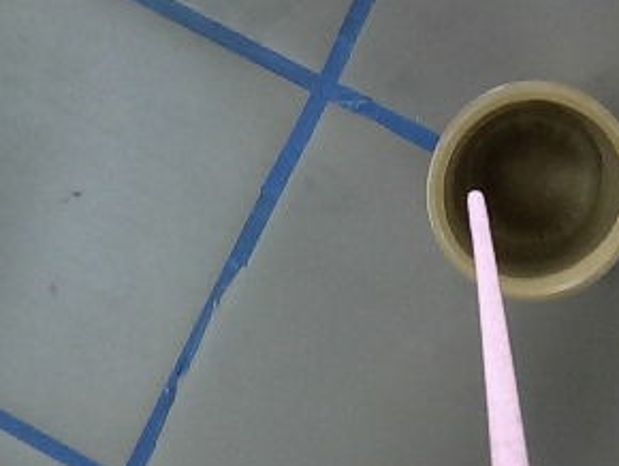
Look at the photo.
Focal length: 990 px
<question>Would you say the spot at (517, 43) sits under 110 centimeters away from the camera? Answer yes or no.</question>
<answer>Yes</answer>
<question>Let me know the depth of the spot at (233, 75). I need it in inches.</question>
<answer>20.5 inches</answer>
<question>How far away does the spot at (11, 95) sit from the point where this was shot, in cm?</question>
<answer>55.0 centimeters</answer>
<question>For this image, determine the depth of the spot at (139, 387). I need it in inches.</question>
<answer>21.6 inches</answer>
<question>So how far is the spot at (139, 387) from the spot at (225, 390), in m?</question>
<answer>0.047 meters</answer>
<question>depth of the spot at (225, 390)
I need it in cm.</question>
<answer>53.7 centimeters</answer>
